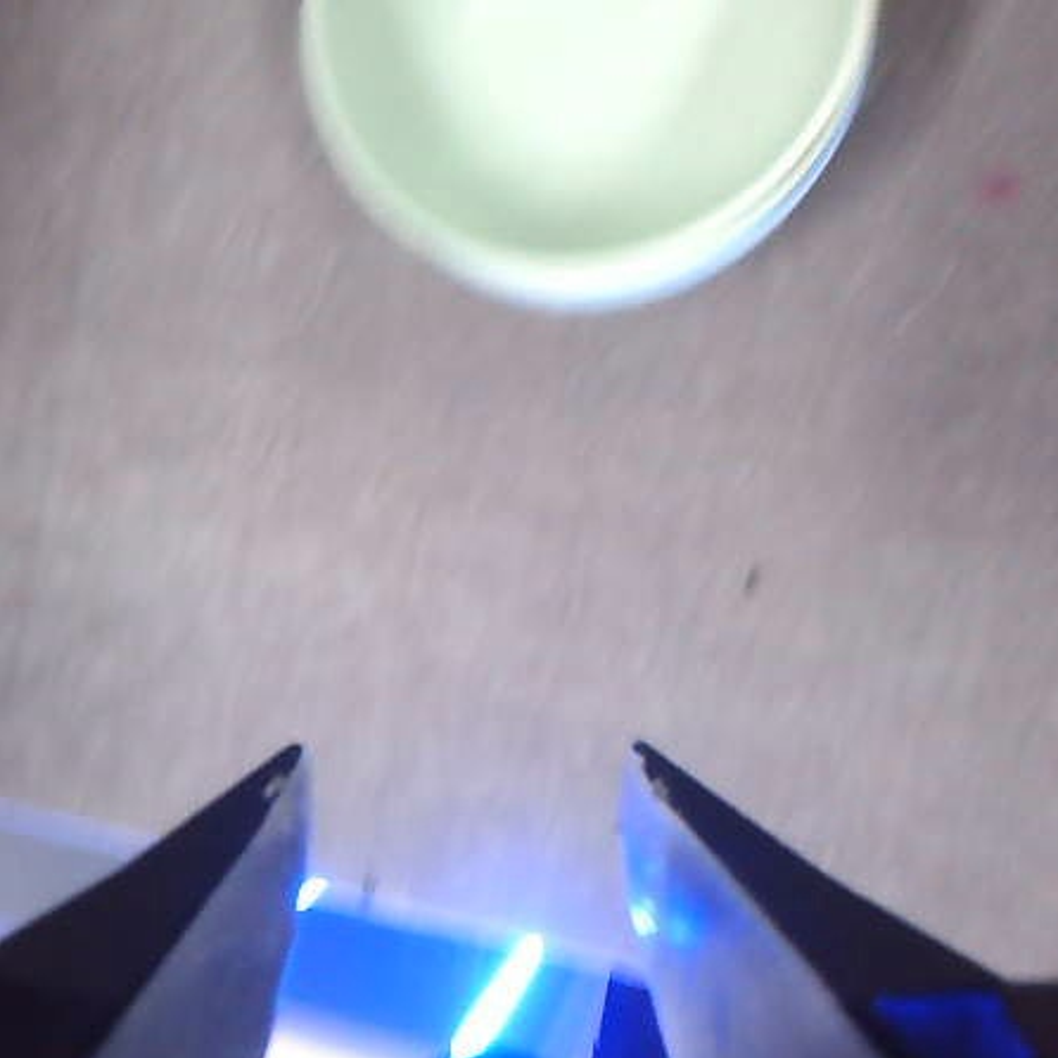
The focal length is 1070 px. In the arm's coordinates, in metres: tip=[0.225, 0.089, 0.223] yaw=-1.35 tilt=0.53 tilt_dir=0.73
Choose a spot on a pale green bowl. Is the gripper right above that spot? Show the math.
Pale green bowl: pixel (575, 153)
Where the gripper would land: (660, 721)
Error right in the image ≈ -0.024 m
Error up in the image ≈ 0.177 m
Image right, in the arm's axes = (cos(yaw), sin(yaw)) = (cos(-1.35), sin(-1.35)) = (0.219, -0.976)
Image up, in the arm's axes = (-sin(yaw), cos(yaw)) = (0.976, 0.219)
Move = error right × image right + error up × image up = -0.024 × (0.219, -0.976) + 0.177 × (0.976, 0.219) = (0.167, 0.062) m
Goal = tip + move = (0.225, 0.089) + (0.167, 0.062) = (0.392, 0.151) m
Distance to move = √(0.167² + 0.062²) = 0.178 m
Lined up (within 0.02 m)? 0.178 ≥ 0.02, so no
